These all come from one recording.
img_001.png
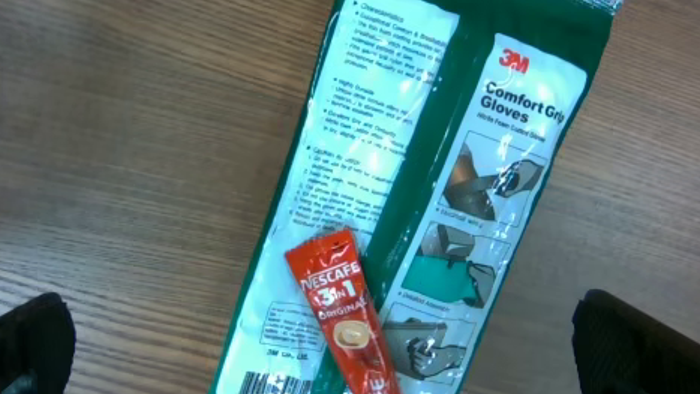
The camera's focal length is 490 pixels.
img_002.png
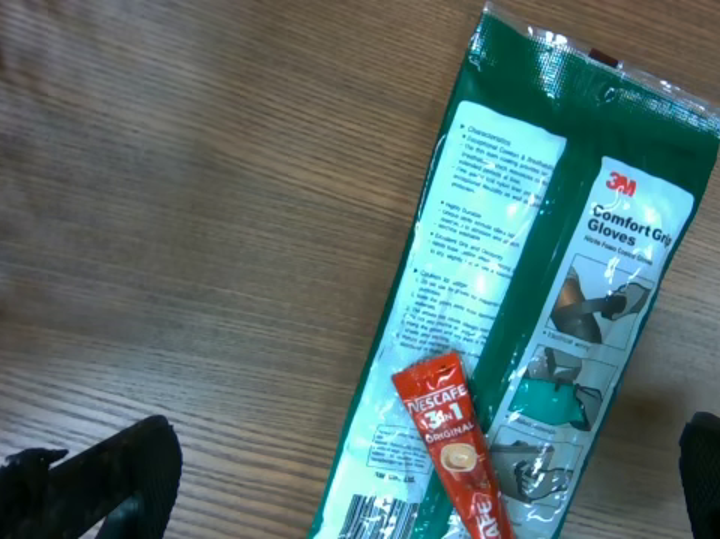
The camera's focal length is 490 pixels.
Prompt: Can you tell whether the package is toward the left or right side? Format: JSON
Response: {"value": "right"}

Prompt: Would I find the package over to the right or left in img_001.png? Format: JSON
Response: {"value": "right"}

